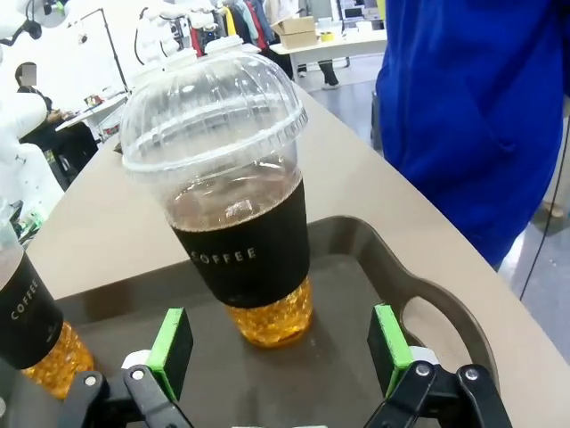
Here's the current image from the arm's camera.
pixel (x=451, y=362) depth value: 0.17 m
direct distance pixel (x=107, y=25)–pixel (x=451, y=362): 2.96 m
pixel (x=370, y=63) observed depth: 4.91 m
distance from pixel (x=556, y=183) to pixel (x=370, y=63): 4.44 m
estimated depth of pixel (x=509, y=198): 0.37 m
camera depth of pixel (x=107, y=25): 2.01 m
